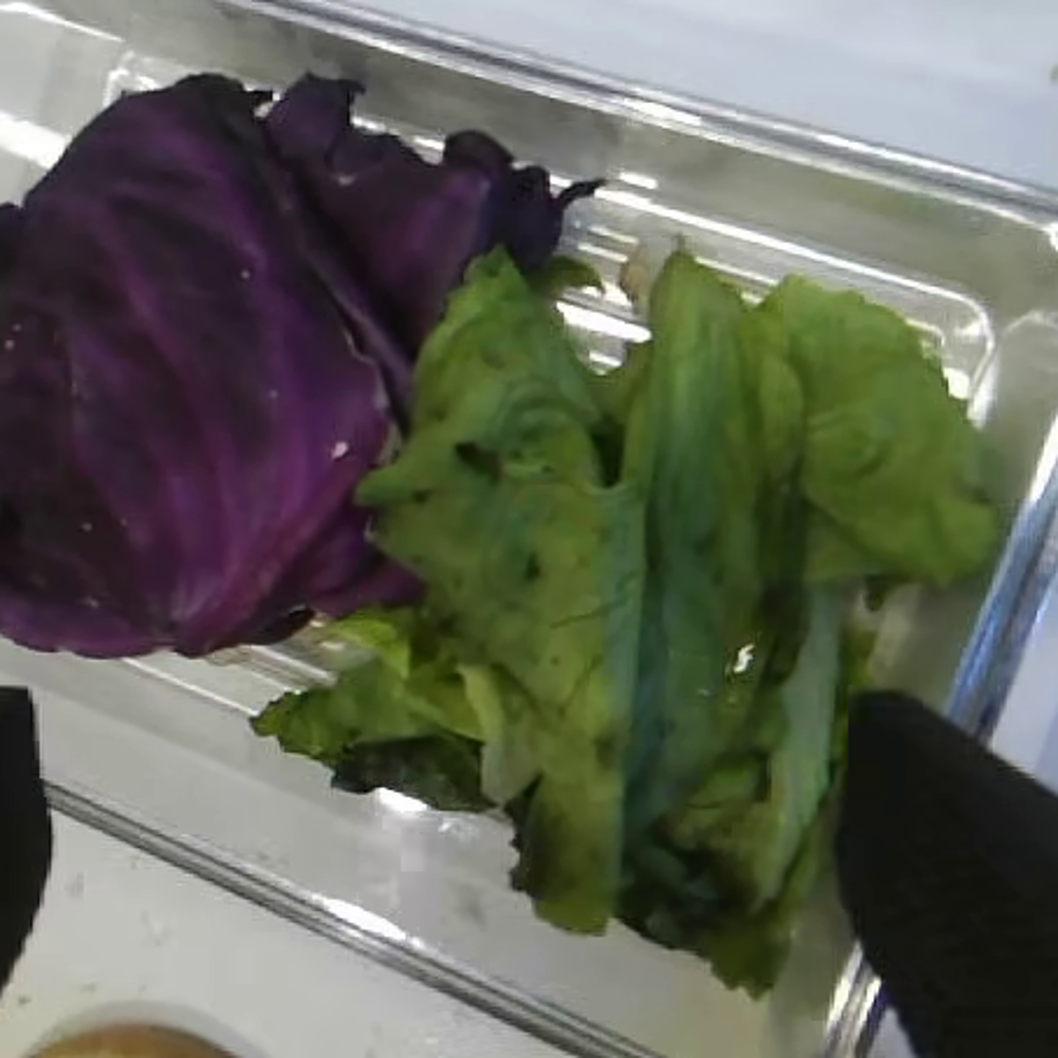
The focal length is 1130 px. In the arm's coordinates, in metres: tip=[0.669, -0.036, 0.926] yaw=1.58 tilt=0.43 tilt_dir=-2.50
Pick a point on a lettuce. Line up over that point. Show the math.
Lettuce: at (672, 572)
Going straight down, the gripper lands at: (536, 669)
Error right in the picture ≈ 0.020 m
Error up in the picture ≈ 0.015 m
Picture right, in the arm's axes = (cos(yaw), sin(yaw)) = (cos(1.58), sin(1.58)) = (-0.009, 1.000)
Picture up, in the arm's axes = (-sin(yaw), cos(yaw)) = (-1.000, -0.009)
Move = error right × picture right + error up × picture up = 0.020 × (-0.009, 1.000) + 0.015 × (-1.000, -0.009) = (-0.015, 0.020) m
New position = tip + move = (0.669, -0.036) + (-0.015, 0.020) = (0.654, -0.016) m
Length of the move = √((-0.015)² + 0.020²) = 0.025 m
Lined up already (within 0.02 m)? 0.025 ≥ 0.02, so no
